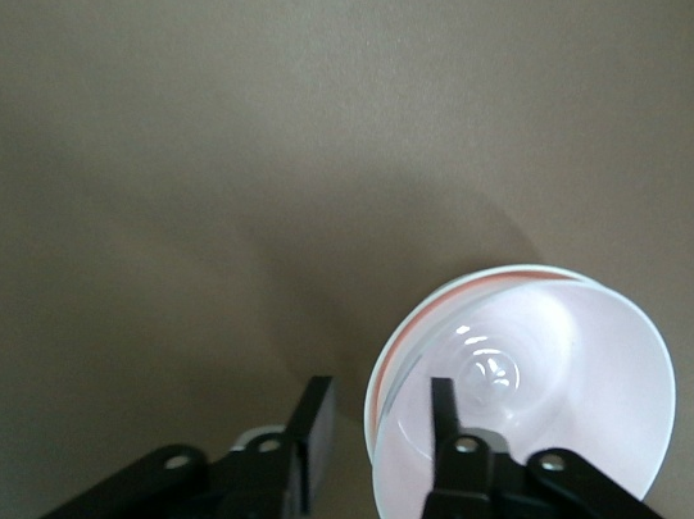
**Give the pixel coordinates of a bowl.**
(561, 392)

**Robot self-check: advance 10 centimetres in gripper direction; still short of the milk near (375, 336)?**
no milk in view

